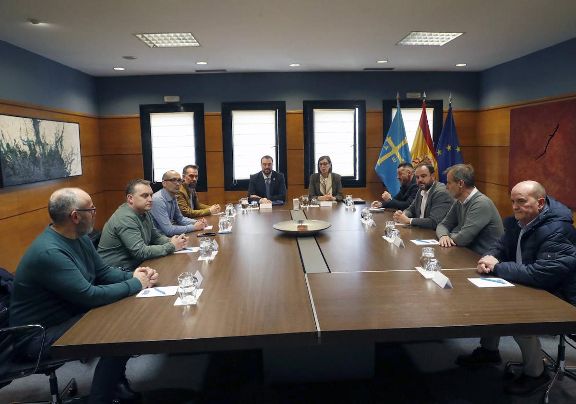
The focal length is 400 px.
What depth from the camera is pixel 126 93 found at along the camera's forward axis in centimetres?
712

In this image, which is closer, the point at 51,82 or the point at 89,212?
the point at 89,212

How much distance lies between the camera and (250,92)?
7195 mm

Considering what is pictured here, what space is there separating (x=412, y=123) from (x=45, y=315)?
6.82 metres

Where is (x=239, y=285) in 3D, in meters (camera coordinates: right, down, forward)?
(-0.27, 0.46, 2.21)

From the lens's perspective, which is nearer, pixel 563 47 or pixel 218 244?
pixel 218 244

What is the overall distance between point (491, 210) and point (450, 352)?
1109mm

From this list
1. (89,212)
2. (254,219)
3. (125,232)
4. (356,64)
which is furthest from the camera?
(356,64)

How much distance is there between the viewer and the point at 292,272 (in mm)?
2400

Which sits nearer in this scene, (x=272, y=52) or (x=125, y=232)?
(x=125, y=232)

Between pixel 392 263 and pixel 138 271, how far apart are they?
5.00ft

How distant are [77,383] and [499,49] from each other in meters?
6.23

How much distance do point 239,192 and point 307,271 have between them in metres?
5.14

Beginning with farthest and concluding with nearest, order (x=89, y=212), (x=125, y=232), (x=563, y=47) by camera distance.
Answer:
(x=563, y=47), (x=125, y=232), (x=89, y=212)

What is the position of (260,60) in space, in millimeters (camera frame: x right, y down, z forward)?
(-417, -2136, 6098)

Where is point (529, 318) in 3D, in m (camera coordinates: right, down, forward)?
(1.02, 0.49, 1.70)

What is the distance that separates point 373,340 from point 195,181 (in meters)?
3.91

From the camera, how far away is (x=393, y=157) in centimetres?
716

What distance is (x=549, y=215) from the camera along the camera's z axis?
224 cm

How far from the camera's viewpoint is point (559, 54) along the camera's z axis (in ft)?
17.4

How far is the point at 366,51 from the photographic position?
5652 mm

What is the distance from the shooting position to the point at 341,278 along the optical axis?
89.3 inches

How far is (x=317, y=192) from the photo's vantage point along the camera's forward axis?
248 inches
